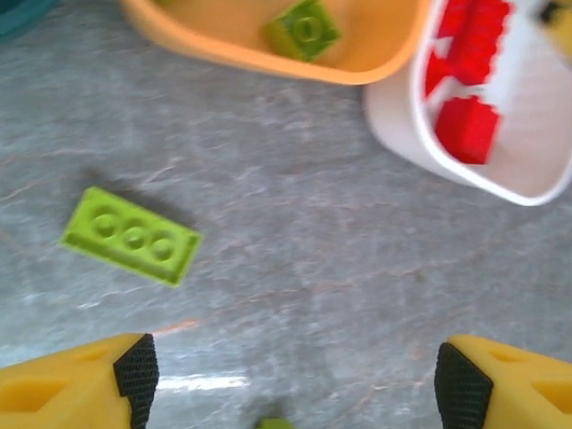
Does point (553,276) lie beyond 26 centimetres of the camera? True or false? true
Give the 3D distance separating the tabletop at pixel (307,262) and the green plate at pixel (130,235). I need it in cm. 11.6 centimetres
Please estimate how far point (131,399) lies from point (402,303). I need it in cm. 27.5 centimetres
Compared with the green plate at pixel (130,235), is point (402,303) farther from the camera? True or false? true
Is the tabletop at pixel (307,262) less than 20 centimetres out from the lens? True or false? false
